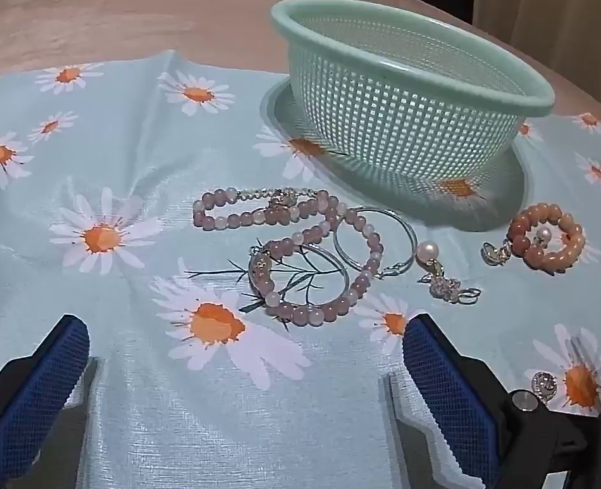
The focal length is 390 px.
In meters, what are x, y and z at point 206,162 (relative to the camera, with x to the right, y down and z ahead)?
(-0.052, -0.045, 0.209)

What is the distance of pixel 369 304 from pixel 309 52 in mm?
130

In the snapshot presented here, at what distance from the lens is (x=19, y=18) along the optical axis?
46.7 cm

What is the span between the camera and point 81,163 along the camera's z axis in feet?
0.63

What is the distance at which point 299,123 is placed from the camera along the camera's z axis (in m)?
0.26

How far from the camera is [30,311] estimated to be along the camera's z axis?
0.409ft

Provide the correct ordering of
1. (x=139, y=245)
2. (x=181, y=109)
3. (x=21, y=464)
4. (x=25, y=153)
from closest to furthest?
1. (x=21, y=464)
2. (x=139, y=245)
3. (x=25, y=153)
4. (x=181, y=109)

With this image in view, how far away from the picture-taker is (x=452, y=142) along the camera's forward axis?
19.8 cm

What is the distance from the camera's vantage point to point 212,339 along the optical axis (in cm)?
13.8

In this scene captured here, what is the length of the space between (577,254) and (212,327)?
0.764ft

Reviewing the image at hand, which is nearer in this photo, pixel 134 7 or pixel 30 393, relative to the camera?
pixel 30 393

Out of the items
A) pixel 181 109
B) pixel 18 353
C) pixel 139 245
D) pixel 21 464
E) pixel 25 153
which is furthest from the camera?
pixel 181 109

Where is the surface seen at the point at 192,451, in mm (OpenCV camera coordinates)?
(-31, 65, 106)

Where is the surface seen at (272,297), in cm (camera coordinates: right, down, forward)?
(-1.1, 2.1, 15.7)

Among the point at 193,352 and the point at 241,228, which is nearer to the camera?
the point at 193,352

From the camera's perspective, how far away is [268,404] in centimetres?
12.4

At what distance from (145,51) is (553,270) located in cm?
39.1

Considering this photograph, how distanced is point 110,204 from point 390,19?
288mm

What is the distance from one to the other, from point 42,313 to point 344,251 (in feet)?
0.44

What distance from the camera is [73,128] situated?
216mm

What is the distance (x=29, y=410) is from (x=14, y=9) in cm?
86.3

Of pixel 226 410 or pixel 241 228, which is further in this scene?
pixel 241 228

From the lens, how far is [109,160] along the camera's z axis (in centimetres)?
19.9
